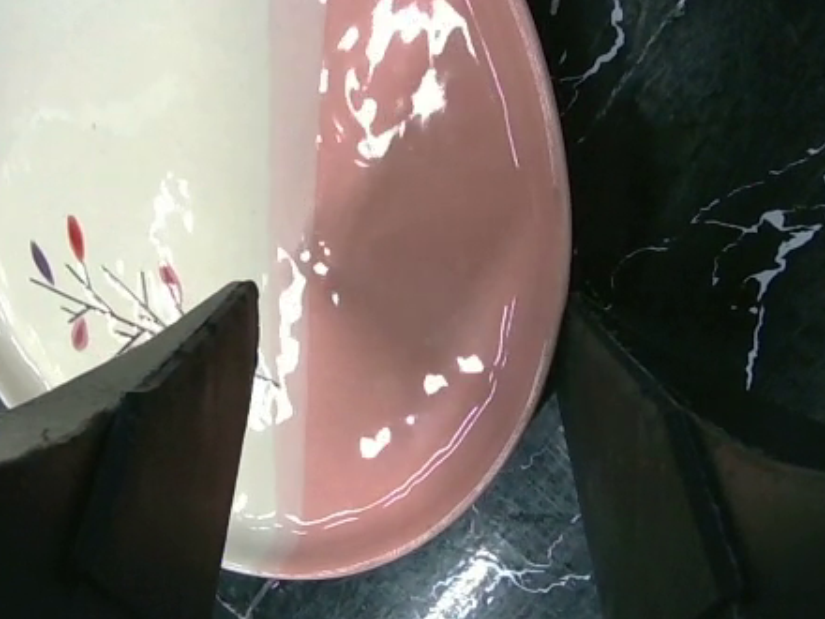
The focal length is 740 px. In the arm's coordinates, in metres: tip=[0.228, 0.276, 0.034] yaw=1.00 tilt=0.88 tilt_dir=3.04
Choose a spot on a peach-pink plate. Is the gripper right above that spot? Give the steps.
Peach-pink plate: pixel (209, 42)
Going straight down, the gripper lands at: (417, 297)
Error right in the picture ≈ -0.050 m
Error up in the picture ≈ 0.056 m
Picture right, in the arm's axes = (cos(yaw), sin(yaw)) = (cos(1.00), sin(1.00)) = (0.540, 0.841)
Picture up, in the arm's axes = (-sin(yaw), cos(yaw)) = (-0.841, 0.540)
Move = error right · picture right + error up · picture up = -0.050 · (0.540, 0.841) + 0.056 · (-0.841, 0.540) = (-0.074, -0.012) m
Goal = tip + move = (0.228, 0.276) + (-0.074, -0.012) = (0.154, 0.264) m
Length of the move = √((-0.074)² + (-0.012)²) = 0.075 m
Lined up (within 0.02 m)? 0.075 ≥ 0.02, so no
